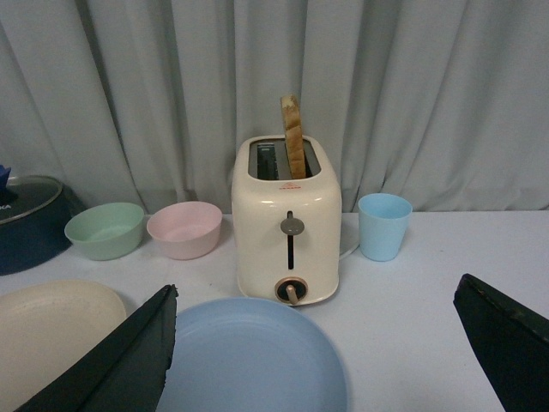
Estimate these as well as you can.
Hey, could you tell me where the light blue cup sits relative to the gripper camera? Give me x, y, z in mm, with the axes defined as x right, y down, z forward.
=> (153, 15, 462)
